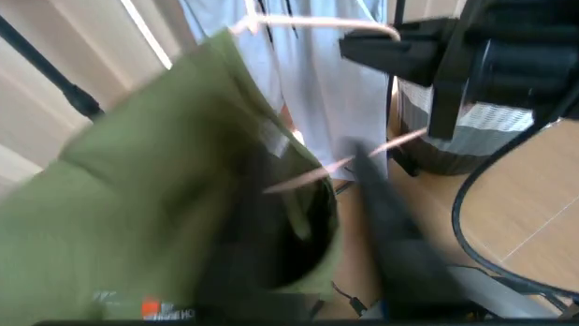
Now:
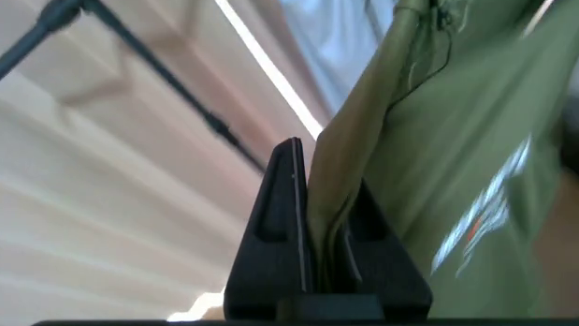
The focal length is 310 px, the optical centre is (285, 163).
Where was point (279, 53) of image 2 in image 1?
[163, 27]
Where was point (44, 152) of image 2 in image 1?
out of view
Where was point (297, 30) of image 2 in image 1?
[186, 6]
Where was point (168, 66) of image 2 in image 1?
[10, 15]
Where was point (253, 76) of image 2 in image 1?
[132, 47]
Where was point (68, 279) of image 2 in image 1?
out of view
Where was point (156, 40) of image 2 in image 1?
out of view
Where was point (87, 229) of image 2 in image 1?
out of view
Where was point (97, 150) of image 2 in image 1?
out of view
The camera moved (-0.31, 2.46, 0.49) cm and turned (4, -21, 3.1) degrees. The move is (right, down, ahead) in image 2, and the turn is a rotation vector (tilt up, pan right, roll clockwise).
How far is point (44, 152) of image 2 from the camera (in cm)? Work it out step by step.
Same point in image 1: out of view, so can't triangulate
Depth ~ 73.8 cm
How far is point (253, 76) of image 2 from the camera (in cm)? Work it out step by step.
Same point in image 1: (132, 47)
Lens distortion: small
Corrected for the turn = (132, 47) rotated by (-4, 21, -3.1) degrees = (254, 86)
Parallax in y = 86 - 76 = 10 px
Pixels from centre = 86 - 163 = -77 px
Depth = (focal length * move down - pixels from centre * move ahead) / parallax = (310 * 2.46 - (-77) * 0.49) / 10 = (762.6 - (-37.73)) / 10 = 800.33 / 10 = 80.0 cm
